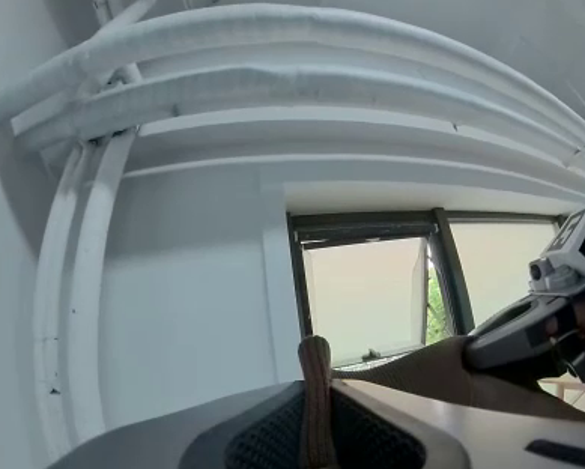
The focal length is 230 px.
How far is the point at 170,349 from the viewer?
2.207 feet

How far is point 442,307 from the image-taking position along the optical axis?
3.653ft

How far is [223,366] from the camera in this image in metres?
0.658

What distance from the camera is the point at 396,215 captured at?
3.983 ft

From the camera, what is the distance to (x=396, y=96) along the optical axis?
0.770 metres

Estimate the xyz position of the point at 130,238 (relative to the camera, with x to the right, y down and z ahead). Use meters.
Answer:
(-0.652, -0.005, 0.832)

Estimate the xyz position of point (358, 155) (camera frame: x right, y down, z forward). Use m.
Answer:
(0.298, -0.373, 1.022)

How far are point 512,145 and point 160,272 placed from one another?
1.927m

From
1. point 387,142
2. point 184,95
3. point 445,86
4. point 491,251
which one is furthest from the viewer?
point 491,251

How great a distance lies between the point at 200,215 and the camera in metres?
0.876

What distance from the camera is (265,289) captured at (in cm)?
76.3

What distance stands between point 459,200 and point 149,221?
1.567m

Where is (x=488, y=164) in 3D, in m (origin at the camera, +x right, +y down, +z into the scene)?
(1.158, -0.477, 1.095)

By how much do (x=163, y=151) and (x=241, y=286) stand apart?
72.2 cm

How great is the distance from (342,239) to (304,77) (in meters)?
0.743

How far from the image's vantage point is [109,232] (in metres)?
0.839

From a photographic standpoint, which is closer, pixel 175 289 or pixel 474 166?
pixel 175 289

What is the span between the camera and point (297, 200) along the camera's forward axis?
1057 mm

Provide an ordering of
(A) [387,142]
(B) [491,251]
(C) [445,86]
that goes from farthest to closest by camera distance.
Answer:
(B) [491,251] > (A) [387,142] > (C) [445,86]

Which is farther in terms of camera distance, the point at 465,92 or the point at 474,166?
the point at 474,166

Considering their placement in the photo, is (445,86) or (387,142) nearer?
(445,86)

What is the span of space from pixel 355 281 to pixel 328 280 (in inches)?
6.50

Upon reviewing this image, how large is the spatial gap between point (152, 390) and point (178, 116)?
3.118 feet
